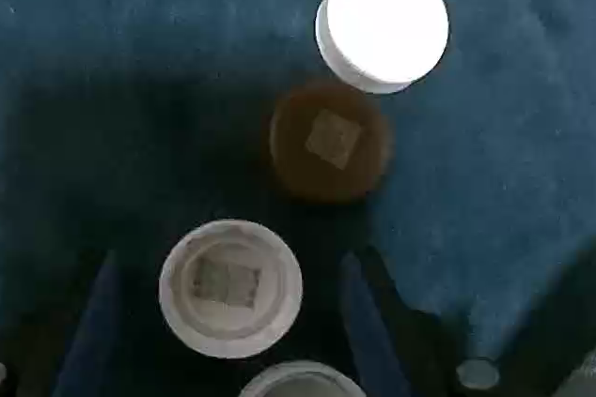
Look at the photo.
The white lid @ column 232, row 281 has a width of 0.028 m.
